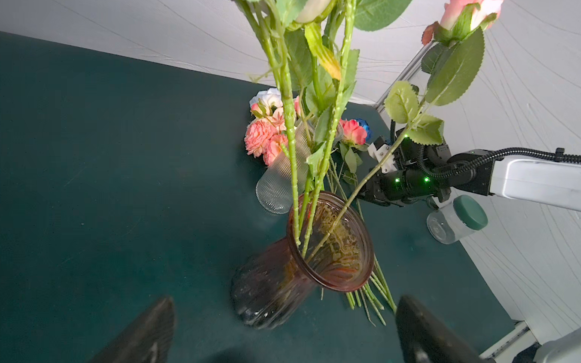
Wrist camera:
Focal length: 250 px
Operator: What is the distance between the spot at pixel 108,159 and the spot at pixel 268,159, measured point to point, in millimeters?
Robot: 271 mm
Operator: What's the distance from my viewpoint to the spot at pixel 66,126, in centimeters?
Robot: 40 cm
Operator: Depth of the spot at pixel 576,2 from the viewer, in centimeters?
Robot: 56 cm
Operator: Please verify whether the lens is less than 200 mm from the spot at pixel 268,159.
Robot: nope
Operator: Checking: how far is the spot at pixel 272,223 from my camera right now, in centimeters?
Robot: 48 cm
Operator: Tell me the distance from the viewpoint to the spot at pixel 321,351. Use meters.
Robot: 0.40 m
